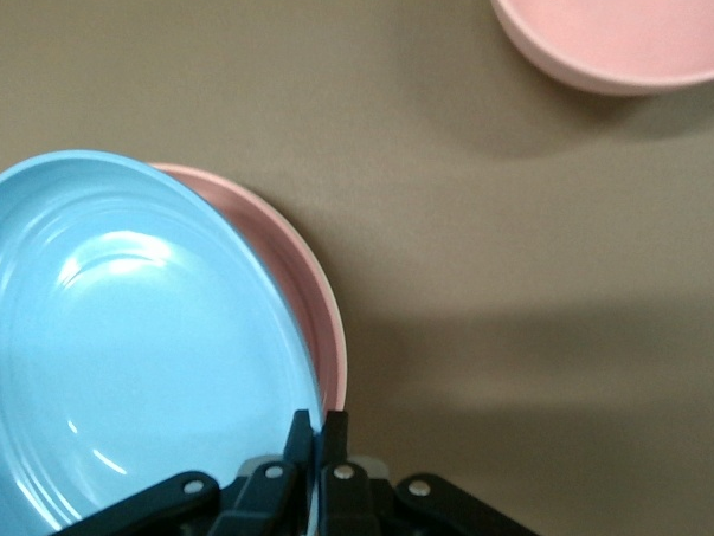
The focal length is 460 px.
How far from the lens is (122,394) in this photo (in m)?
0.165

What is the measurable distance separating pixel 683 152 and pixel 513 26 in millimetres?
110

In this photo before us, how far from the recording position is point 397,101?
237 millimetres

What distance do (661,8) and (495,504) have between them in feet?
0.813

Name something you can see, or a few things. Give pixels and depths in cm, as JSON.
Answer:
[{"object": "blue plate", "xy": [114, 342], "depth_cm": 16.3}]

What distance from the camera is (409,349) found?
0.237m

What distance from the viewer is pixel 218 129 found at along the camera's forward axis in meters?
0.255

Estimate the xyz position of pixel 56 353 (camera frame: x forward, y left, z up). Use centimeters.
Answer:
(16.5, 11.0, -3.1)

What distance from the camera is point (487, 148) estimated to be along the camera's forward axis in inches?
9.05

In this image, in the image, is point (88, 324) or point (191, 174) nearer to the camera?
point (88, 324)

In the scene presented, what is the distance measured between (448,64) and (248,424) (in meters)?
0.193

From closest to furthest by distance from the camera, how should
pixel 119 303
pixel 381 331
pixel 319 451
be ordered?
pixel 319 451
pixel 119 303
pixel 381 331

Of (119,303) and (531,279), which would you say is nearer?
(119,303)

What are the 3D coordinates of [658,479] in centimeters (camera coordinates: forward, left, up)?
(21.8, -14.5, -10.2)

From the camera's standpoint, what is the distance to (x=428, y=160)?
0.235m

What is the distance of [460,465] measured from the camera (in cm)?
23.3

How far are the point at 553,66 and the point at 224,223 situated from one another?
142mm

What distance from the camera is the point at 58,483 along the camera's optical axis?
6.73 inches
